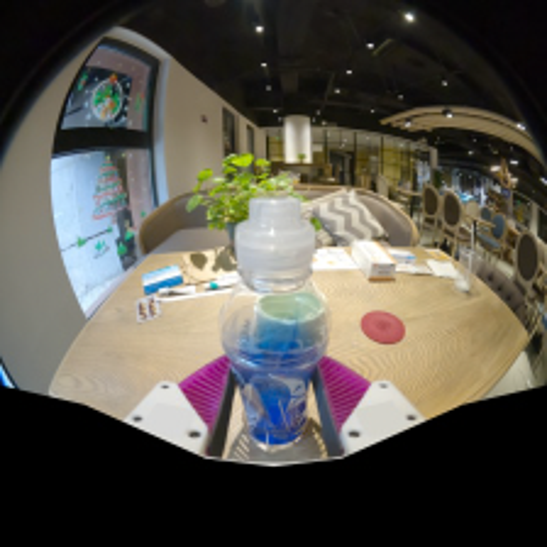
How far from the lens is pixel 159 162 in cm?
150.3

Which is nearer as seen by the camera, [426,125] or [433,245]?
[433,245]

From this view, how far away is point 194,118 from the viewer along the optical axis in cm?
192.4

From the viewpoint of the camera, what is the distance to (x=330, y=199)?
142.3cm

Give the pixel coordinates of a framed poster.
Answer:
[103, 98]

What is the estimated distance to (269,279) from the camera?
92 mm

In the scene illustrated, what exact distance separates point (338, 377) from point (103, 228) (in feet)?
4.871

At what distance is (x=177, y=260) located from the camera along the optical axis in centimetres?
63.5

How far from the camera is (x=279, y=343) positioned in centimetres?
9.1

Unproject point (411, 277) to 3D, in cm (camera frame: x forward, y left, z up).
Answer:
(50.3, -37.8, -1.3)

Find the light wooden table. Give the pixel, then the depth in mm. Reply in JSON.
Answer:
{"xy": [123, 343], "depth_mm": 303}

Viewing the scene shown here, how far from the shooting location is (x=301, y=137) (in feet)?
14.914

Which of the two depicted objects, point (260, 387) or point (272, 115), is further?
point (272, 115)

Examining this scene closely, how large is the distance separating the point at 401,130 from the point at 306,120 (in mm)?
3098

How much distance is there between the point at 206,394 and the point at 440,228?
3324 mm

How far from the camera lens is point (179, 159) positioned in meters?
1.798

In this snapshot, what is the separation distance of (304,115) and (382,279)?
18.000 ft

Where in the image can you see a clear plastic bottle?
[274,330]

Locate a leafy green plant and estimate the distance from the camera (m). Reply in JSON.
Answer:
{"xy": [240, 184], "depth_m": 0.498}

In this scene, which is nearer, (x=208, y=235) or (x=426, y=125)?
(x=208, y=235)

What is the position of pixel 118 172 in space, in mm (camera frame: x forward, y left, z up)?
(1066, 1110, 711)
